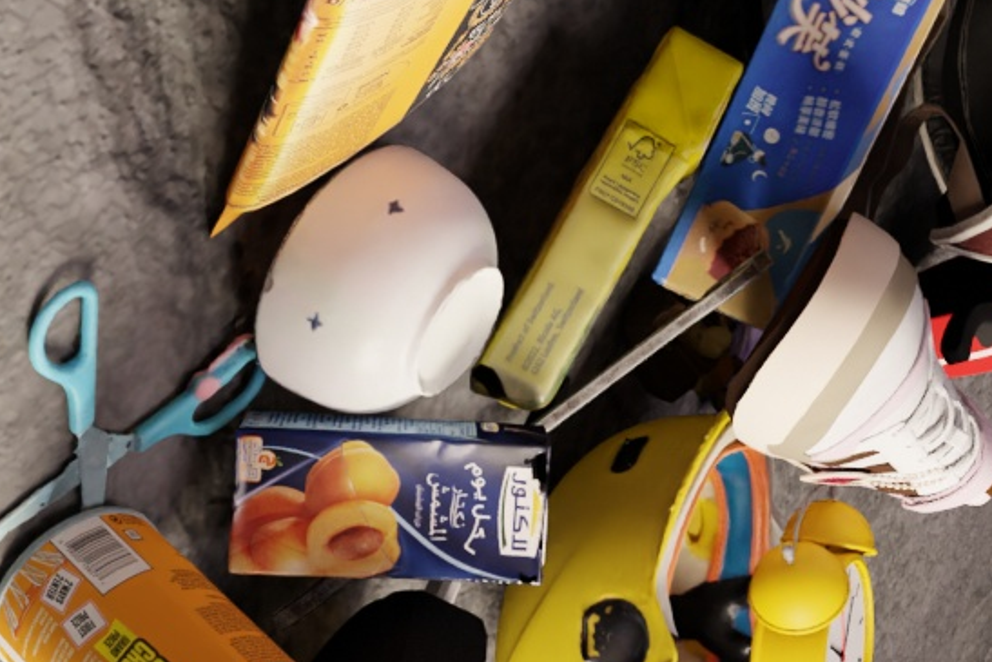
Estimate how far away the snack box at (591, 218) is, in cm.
76.6
